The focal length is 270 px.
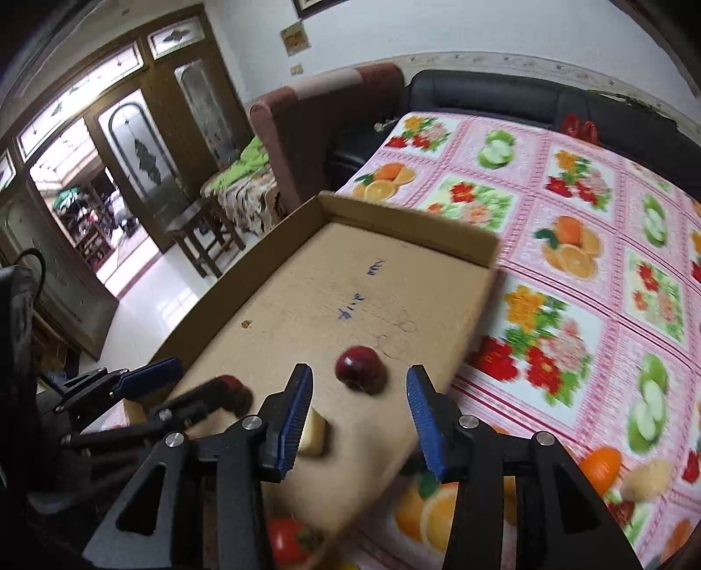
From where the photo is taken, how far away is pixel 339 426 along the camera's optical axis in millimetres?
164

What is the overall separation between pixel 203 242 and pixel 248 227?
607 millimetres

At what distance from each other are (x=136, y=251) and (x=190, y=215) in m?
2.35

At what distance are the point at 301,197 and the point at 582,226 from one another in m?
1.25

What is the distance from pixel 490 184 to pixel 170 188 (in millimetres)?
3035

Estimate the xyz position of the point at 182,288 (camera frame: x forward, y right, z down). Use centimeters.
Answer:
(179.3, -136.3, -11.0)

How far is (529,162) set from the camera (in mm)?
264

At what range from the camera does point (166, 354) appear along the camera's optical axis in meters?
0.20

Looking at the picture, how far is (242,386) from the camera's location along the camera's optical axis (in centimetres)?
19.0

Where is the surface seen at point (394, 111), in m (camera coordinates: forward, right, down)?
(1.288, 0.219, -1.121)

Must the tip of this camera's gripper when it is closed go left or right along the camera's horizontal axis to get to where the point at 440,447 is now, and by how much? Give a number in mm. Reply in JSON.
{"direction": "right", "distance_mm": 24}

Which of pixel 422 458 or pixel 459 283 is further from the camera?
pixel 459 283

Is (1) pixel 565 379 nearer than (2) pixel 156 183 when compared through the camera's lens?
Yes

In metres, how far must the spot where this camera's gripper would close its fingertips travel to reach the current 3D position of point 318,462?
0.07

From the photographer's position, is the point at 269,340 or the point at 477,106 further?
the point at 477,106

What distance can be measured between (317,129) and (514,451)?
1.36 metres

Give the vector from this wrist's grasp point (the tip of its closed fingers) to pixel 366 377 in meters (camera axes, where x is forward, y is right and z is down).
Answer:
(0.038, 0.005, 0.011)

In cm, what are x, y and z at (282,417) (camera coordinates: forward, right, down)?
(8.1, -2.4, 3.8)

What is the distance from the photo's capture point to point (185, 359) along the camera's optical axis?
0.22 metres

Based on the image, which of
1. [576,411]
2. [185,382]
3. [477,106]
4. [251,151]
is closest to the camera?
[576,411]

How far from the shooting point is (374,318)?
0.21 m

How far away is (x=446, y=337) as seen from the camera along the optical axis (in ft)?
0.62

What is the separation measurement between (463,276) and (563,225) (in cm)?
14.5

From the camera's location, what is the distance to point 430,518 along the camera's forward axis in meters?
0.12

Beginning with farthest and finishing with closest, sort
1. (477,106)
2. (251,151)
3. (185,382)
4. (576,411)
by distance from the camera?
(251,151) → (477,106) → (185,382) → (576,411)

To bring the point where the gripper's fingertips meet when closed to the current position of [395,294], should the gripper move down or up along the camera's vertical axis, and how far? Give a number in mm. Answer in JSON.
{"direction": "up", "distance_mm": 43}

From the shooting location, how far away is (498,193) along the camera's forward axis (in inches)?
10.56
